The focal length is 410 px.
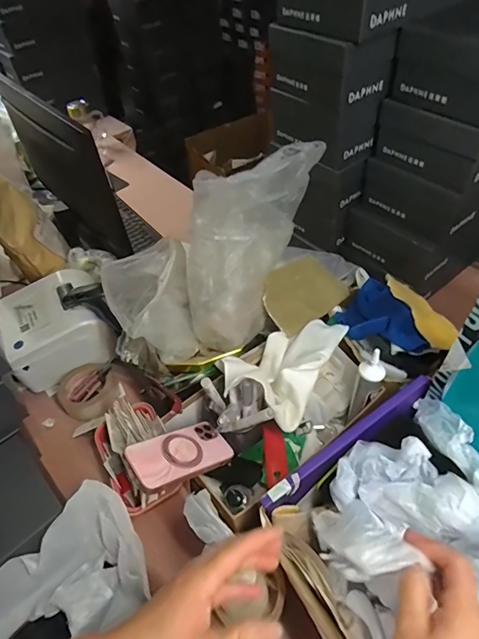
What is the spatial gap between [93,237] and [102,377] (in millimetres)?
444

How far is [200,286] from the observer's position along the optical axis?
2.073 ft

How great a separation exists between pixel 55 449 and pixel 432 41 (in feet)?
2.913

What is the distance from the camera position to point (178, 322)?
0.696m

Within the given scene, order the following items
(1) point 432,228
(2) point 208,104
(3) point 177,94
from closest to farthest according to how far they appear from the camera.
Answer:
1. (1) point 432,228
2. (3) point 177,94
3. (2) point 208,104

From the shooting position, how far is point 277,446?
623 mm

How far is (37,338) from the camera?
0.714m

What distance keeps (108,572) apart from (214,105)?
79.10 inches

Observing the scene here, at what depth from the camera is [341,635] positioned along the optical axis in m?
0.401

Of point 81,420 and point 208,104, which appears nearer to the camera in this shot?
point 81,420

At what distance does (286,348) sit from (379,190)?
352 mm

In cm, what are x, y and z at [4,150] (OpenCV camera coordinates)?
(-66.6, -47.8, 115.2)

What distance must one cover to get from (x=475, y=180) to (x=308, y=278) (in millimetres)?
298

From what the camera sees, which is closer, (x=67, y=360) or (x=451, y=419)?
(x=451, y=419)

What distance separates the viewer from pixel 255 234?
62.0 cm

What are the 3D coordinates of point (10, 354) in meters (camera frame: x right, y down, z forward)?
(-0.394, 0.059, 0.697)

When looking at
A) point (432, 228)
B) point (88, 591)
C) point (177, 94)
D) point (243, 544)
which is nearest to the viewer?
point (243, 544)

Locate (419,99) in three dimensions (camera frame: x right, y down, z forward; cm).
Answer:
(27.7, -33.9, 62.6)

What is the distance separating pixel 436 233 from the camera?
701mm

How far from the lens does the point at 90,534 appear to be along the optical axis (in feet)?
1.825

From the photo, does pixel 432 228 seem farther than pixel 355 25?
Yes

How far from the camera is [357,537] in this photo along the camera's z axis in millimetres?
354

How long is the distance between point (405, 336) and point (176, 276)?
0.386 meters
